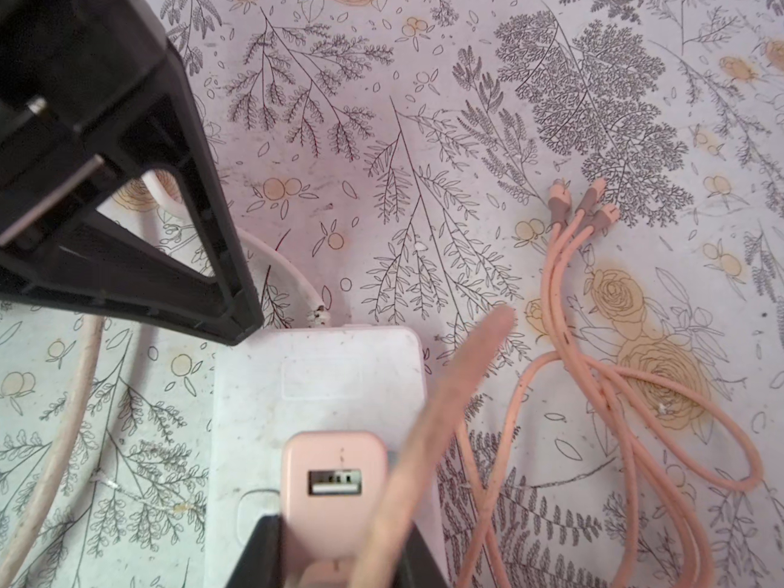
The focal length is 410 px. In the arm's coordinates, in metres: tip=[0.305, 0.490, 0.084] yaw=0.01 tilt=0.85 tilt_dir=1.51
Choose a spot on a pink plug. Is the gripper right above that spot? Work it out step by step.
Pink plug: at (332, 460)
Going straight down, the gripper lands at: (332, 544)
Offset right in the picture ≈ -0.001 m
Offset up in the picture ≈ 0.017 m
Picture right, in the arm's axes = (cos(yaw), sin(yaw)) = (cos(0.01), sin(0.01)) = (1.000, 0.010)
Picture up, in the arm's axes = (-sin(yaw), cos(yaw)) = (-0.010, 1.000)
Move = offset right × picture right + offset up × picture up = -0.001 × (1.000, 0.010) + 0.017 × (-0.010, 1.000) = (-0.001, 0.017) m
Target = tip + move = (0.305, 0.490) + (-0.001, 0.017) = (0.304, 0.507) m
Distance to move = √((-0.001)² + 0.017²) = 0.017 m
Lined up (within 0.02 m)? 0.017 < 0.02, so yes
